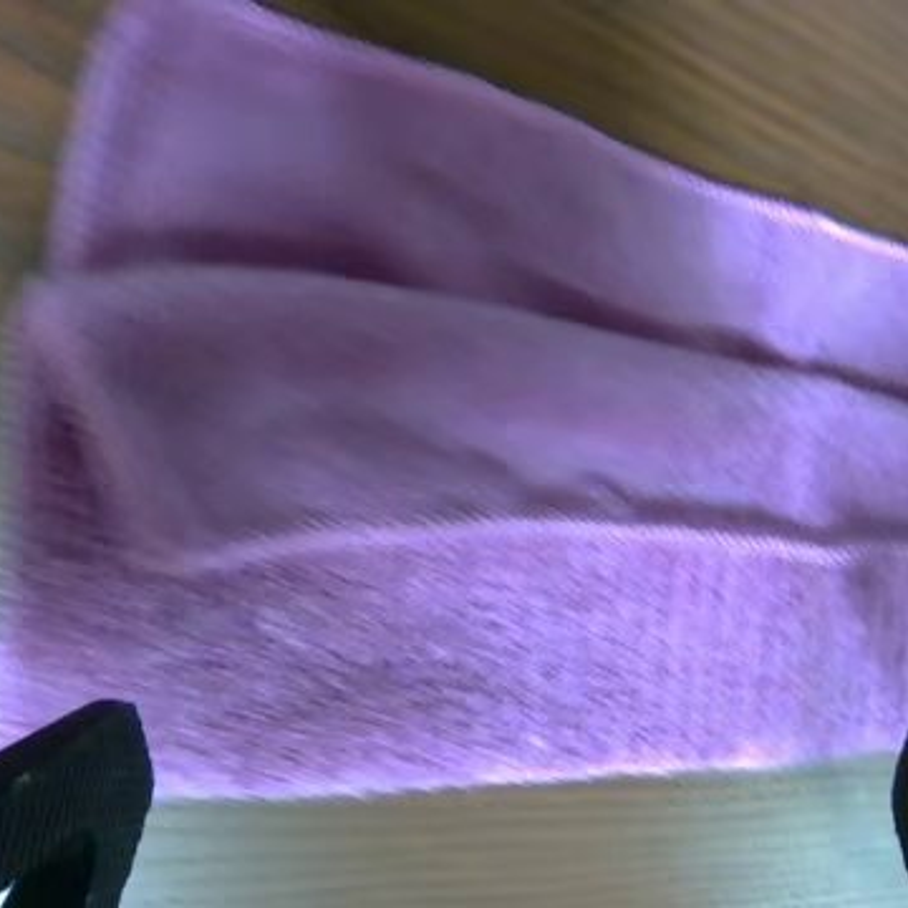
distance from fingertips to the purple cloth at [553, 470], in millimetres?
86 millimetres.
